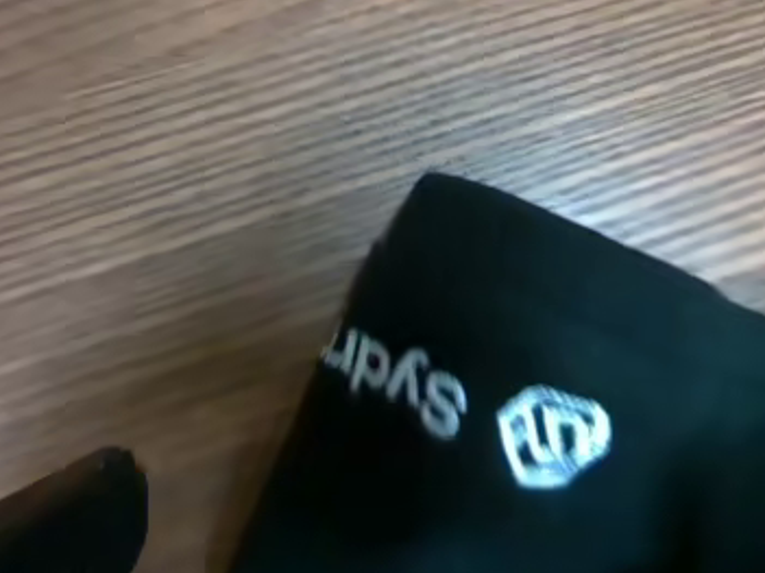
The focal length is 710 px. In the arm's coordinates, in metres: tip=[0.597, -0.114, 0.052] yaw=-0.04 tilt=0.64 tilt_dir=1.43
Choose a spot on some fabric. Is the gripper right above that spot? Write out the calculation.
Fabric: pixel (606, 508)
Spot straight below the gripper: (467, 458)
Error right in the image ≈ 0.027 m
Error up in the image ≈ -0.010 m
Image right, in the arm's axes = (cos(yaw), sin(yaw)) = (cos(-0.04), sin(-0.04)) = (0.999, -0.040)
Image up, in the arm's axes = (-sin(yaw), cos(yaw)) = (0.040, 0.999)
Move = error right × image right + error up × image up = 0.027 × (0.999, -0.040) + (-0.010) × (0.040, 0.999) = (0.027, -0.011) m
New position = tip + move = (0.597, -0.114) + (0.027, -0.011) = (0.624, -0.125) m
Length of the move = √(0.027² + (-0.011)²) = 0.029 m
Lined up (within 0.02 m)? 0.029 ≥ 0.02, so no
